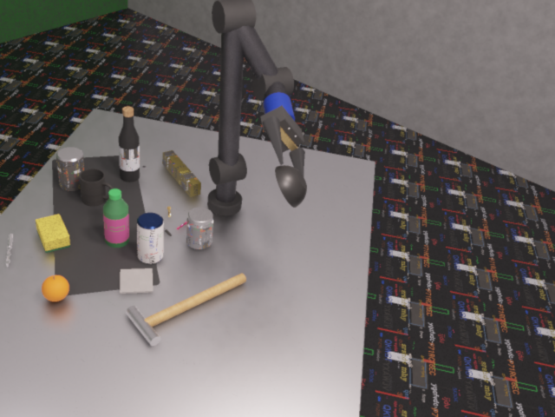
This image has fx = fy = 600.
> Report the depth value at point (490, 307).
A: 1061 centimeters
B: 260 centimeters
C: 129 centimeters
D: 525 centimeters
B: 260 centimeters
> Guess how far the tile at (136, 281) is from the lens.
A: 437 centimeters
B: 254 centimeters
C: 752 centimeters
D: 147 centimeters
D: 147 centimeters
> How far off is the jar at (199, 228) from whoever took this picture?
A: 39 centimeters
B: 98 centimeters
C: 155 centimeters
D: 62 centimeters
C: 155 centimeters
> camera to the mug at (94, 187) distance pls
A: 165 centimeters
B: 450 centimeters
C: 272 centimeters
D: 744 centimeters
A: 165 centimeters
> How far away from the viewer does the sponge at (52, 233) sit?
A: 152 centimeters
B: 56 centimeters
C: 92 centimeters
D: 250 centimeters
A: 152 centimeters
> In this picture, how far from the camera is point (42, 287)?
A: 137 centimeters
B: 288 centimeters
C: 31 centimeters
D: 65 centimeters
A: 137 centimeters
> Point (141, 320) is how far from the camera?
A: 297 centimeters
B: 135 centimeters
B: 135 centimeters
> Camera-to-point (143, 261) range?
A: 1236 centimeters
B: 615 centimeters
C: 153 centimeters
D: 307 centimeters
C: 153 centimeters
